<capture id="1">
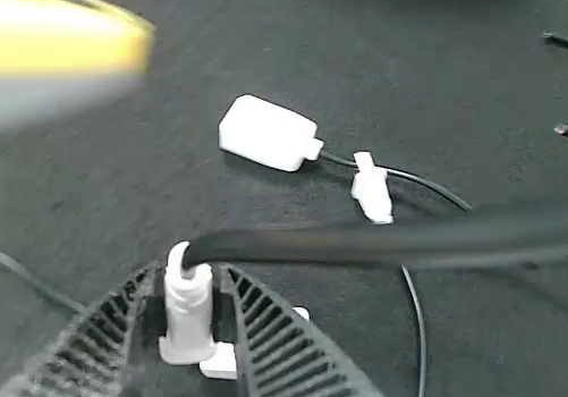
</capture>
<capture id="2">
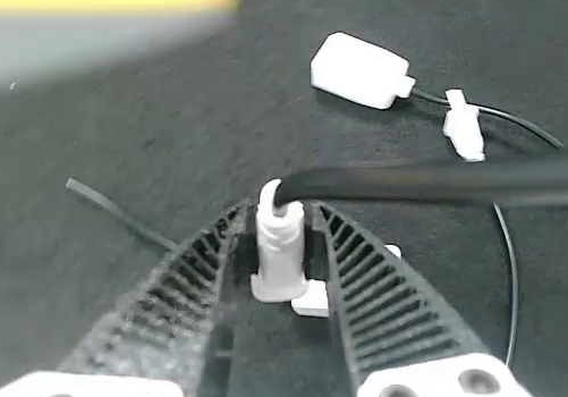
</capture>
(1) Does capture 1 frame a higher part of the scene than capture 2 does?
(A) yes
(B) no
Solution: (A) yes
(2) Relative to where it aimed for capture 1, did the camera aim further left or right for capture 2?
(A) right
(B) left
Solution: (B) left
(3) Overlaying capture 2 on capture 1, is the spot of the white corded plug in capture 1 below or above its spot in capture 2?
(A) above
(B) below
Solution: (B) below
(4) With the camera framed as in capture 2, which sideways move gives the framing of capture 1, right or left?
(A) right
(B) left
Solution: (A) right
